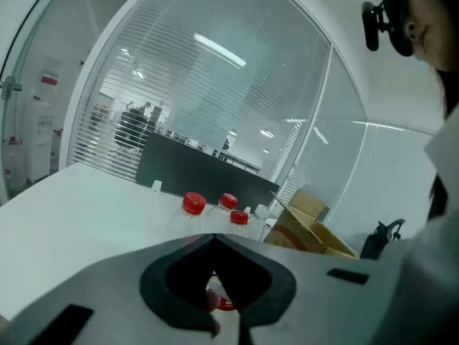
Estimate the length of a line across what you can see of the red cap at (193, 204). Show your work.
Actual span ≈ 3.0 cm
Endpoints: (184, 199), (203, 209)
Span in pixels = √((203 - 184)² + (209 - 199)²) = 21 px
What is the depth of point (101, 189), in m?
0.387
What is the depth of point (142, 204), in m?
0.444
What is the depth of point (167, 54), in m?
0.465
